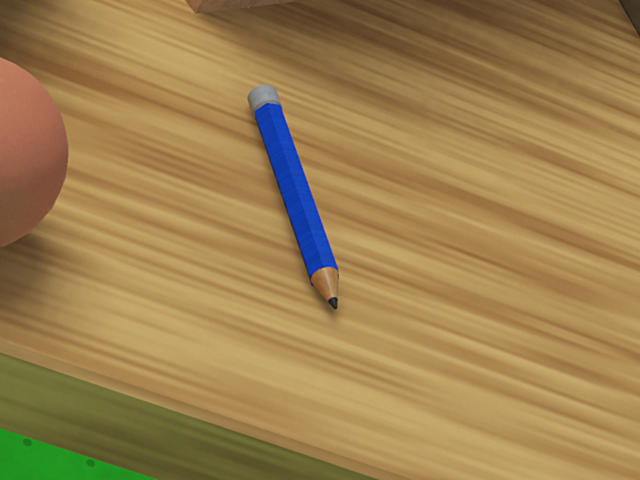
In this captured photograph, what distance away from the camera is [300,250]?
1.757 ft

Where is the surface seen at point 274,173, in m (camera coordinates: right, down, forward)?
(-0.013, -0.019, 0.555)

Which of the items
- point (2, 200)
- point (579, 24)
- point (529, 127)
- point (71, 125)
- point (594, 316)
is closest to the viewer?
point (2, 200)

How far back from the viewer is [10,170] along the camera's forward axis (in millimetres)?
450

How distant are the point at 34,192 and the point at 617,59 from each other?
29.8 centimetres

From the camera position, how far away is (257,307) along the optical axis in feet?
1.687

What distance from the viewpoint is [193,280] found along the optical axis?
0.511 meters

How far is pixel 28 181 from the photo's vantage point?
455mm

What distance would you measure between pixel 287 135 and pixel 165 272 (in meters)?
0.072

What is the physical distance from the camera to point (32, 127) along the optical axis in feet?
1.491

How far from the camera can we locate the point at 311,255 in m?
0.529

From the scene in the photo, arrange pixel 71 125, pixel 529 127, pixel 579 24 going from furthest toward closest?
pixel 579 24
pixel 529 127
pixel 71 125

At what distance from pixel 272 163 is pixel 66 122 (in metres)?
0.061

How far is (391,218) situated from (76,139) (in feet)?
0.324

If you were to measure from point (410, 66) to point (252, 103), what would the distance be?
80 mm

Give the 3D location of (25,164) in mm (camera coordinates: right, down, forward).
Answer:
(-70, -18, 453)

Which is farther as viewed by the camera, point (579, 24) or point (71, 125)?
point (579, 24)

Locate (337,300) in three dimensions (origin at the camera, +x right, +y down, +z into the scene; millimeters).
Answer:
(5, 17, 522)

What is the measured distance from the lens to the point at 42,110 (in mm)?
459

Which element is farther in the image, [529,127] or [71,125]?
[529,127]

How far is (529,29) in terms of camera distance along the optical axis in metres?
0.679
